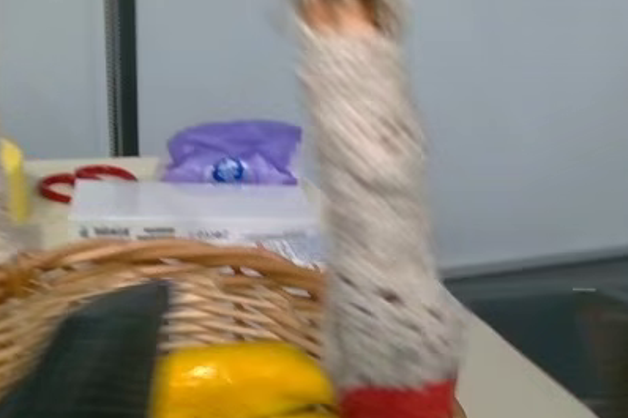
Q1. What's the depth to the purple bag?
A1. 22.5 inches

Q2. How long is the purple bag, as best you can tell?
A2. 4.5 inches

